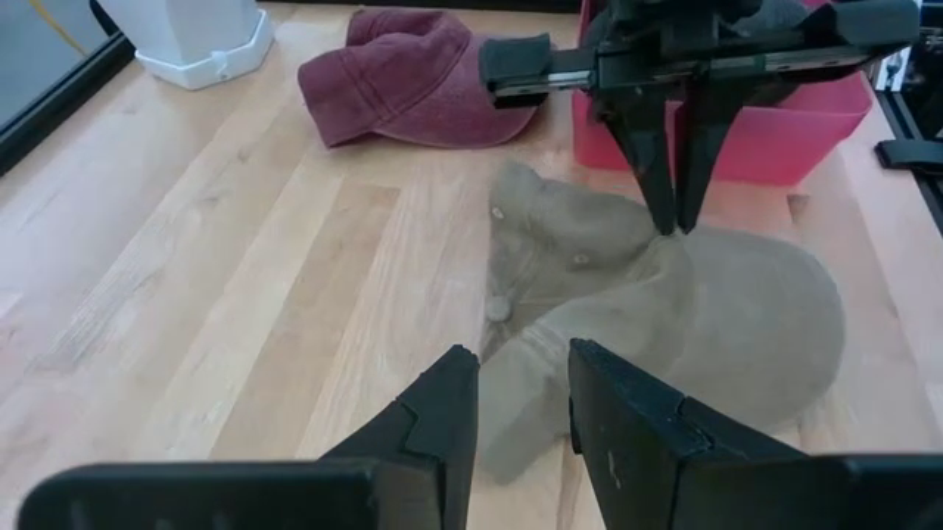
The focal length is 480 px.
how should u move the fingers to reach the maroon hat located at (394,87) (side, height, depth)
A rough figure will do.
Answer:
Left by 8 cm / up by 6 cm / forward by 30 cm.
